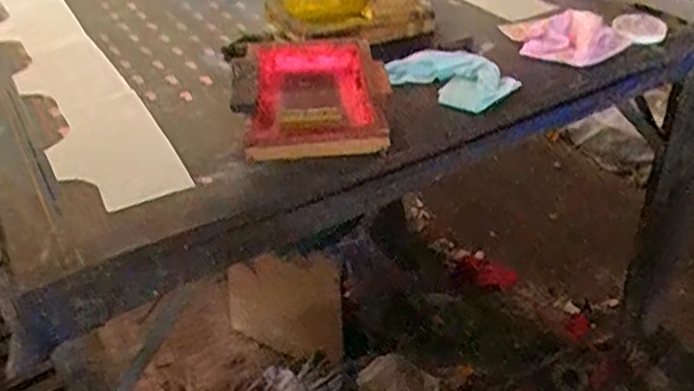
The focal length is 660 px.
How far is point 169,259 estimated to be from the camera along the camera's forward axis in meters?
0.873

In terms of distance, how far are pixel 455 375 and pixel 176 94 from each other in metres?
1.067

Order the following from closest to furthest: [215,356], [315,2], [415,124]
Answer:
[415,124], [315,2], [215,356]

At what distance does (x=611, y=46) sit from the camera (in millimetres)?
1269

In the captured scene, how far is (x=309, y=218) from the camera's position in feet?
3.179

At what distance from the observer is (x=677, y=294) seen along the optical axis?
1919mm

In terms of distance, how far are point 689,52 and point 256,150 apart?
93.6 cm

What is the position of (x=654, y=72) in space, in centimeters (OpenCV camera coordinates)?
(59.6, -23.8, 128.4)

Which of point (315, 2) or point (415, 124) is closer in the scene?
point (415, 124)

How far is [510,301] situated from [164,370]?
1.036m

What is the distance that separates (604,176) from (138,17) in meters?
2.046

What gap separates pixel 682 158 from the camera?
1.518m

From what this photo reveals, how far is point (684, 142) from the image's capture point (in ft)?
4.885

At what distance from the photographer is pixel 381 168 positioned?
3.366 ft

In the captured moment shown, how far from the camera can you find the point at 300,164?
978mm

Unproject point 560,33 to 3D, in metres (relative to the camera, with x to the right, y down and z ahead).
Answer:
(0.413, -0.313, 1.279)

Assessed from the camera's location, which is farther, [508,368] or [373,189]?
[508,368]

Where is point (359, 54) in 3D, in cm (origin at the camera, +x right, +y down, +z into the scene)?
(2.2, -25.2, 118.9)

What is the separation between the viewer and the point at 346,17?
1442 millimetres

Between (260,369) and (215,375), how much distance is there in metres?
0.135

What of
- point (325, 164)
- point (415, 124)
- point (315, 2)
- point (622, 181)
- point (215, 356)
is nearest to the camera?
point (325, 164)

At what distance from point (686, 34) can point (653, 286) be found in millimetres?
829

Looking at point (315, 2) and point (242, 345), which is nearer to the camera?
point (315, 2)
